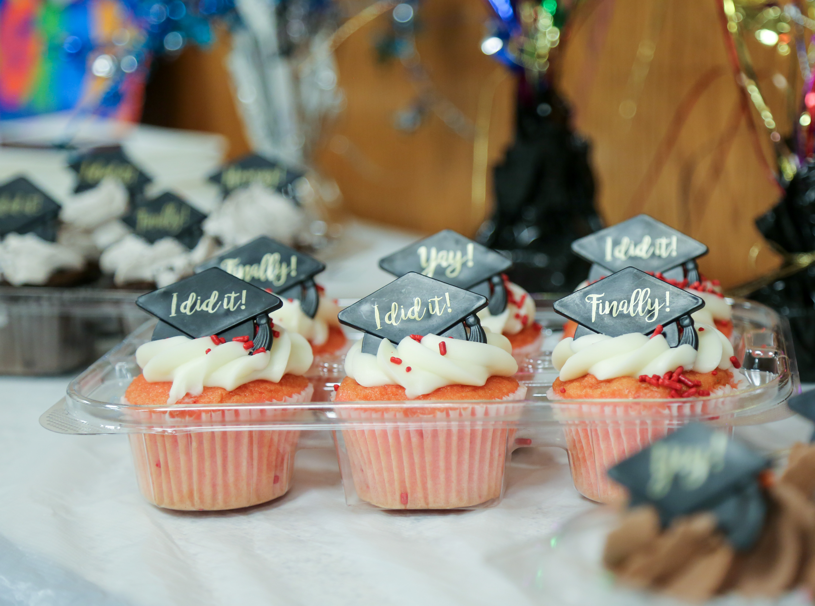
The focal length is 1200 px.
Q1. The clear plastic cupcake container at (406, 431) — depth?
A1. 424 millimeters

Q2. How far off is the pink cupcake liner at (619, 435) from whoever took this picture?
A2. 423 millimeters

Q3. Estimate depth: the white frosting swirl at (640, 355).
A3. 420 millimeters

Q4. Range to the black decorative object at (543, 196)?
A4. 635 millimeters

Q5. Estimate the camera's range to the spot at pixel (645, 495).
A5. 343 millimeters

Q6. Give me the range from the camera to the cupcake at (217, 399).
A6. 429 millimeters

